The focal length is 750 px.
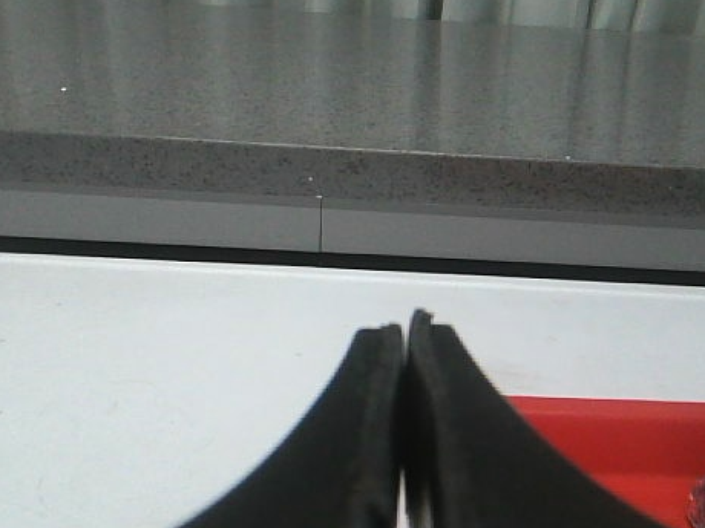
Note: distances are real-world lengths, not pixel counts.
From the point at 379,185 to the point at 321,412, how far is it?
45.5 centimetres

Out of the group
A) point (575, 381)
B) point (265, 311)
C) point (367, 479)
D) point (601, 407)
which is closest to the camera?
point (367, 479)

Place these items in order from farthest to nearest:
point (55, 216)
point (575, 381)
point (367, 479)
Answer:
point (55, 216) > point (575, 381) > point (367, 479)

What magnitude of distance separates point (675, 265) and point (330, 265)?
0.267 m

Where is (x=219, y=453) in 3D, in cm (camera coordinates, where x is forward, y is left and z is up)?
(39.7, 6.6, -9.5)

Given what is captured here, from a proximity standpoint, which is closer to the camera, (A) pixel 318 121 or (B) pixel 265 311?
(B) pixel 265 311

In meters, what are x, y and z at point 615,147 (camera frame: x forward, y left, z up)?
(0.556, -0.200, 0.088)

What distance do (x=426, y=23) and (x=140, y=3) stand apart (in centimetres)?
39.5

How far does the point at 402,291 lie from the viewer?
55.0cm

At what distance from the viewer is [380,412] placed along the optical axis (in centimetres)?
9.4

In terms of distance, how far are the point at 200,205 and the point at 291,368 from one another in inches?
6.70

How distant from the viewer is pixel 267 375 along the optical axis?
0.457 meters

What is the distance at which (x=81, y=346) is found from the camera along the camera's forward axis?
0.479 metres

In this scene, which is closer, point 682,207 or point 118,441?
point 118,441

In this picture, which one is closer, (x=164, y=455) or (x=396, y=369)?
(x=396, y=369)

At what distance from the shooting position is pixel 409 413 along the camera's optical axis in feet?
0.361

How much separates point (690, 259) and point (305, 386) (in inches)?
12.60

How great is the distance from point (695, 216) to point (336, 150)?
268mm

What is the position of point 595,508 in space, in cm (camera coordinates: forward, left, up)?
(6.9, -2.2, -2.2)

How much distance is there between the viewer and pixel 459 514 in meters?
0.070

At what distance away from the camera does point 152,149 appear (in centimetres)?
54.1

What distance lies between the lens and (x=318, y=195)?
1.808ft

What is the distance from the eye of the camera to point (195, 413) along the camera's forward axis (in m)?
0.424
